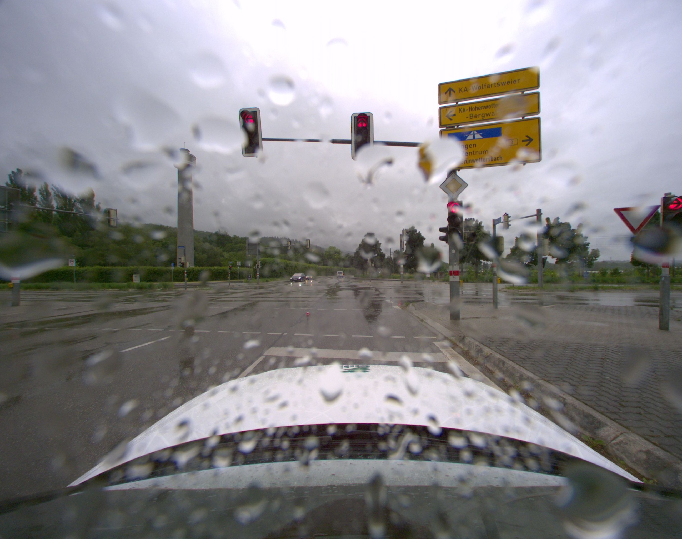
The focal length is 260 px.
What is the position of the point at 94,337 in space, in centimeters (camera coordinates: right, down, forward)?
(-615, 166, 623)

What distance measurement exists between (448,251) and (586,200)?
395 centimetres

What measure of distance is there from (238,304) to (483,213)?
10598 mm

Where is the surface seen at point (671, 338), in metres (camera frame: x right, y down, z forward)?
(7.14, 1.51, 5.60)

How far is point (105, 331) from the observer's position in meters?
6.97

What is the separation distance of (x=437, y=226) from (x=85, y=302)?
19053 millimetres

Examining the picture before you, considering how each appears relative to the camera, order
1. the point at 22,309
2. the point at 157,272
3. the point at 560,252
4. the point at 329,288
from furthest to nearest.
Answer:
the point at 157,272 > the point at 560,252 > the point at 329,288 > the point at 22,309

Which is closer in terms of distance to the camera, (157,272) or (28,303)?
(28,303)

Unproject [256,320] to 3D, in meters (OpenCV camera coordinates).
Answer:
(-2.81, 1.64, 8.00)

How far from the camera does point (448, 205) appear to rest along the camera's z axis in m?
7.47

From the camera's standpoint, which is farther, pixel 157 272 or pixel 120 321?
pixel 157 272

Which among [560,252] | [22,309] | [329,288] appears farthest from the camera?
[560,252]

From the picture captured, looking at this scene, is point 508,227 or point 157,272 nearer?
point 508,227

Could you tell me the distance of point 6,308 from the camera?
1216cm

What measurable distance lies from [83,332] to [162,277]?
44.1 m

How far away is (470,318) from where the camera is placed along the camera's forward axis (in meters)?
7.53

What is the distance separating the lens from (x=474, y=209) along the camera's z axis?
7.54 meters

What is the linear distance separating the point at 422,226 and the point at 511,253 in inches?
2098

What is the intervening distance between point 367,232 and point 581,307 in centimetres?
4616

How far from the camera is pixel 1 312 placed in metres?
10.7

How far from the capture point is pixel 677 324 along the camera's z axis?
271 inches

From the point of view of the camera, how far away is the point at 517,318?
7570 millimetres

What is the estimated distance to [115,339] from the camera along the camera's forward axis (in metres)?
5.95
